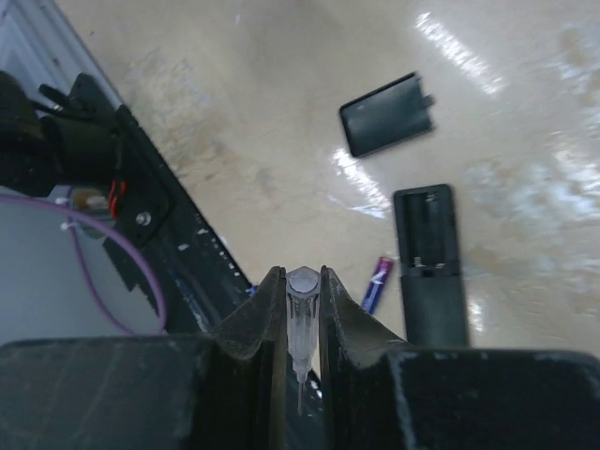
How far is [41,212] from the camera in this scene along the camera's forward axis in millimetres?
467

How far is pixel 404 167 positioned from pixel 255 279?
0.15m

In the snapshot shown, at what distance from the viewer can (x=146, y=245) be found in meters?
0.37

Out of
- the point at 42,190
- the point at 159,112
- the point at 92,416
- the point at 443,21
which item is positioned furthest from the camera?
the point at 159,112

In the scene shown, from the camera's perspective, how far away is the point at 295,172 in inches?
11.13

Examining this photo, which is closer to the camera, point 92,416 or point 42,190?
point 92,416

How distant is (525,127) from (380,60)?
0.328 ft

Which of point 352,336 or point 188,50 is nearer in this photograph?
point 352,336

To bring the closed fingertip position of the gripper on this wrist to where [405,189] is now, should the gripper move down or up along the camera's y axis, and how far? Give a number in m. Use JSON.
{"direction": "up", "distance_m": 0.044}

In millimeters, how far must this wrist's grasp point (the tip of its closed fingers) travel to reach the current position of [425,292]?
111

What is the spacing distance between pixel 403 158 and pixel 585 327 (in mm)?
140

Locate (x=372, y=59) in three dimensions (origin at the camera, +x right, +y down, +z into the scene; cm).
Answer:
(4.4, -11.5, 24.6)

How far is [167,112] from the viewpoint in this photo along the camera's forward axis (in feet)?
1.14

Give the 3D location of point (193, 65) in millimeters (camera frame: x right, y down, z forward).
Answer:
(-102, -148, 327)

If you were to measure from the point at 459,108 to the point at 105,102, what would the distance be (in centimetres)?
34.8

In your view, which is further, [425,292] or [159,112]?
[159,112]

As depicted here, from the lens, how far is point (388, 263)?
24.8cm

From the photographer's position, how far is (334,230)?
27.0 centimetres

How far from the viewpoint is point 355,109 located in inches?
9.84

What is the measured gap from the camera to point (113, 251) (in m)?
0.39

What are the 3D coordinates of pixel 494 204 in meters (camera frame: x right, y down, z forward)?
(0.110, -0.015, 0.216)

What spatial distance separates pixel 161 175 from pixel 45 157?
3.67 inches

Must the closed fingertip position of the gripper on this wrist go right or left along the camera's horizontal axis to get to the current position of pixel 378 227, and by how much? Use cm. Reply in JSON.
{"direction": "right", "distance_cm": 5.0}

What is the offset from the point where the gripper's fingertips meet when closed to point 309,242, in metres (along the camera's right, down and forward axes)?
(0.003, -0.009, 0.132)

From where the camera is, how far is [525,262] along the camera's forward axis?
0.692ft

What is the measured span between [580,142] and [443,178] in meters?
0.07

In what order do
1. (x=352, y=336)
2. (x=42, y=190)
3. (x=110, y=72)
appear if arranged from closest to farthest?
(x=352, y=336) < (x=42, y=190) < (x=110, y=72)
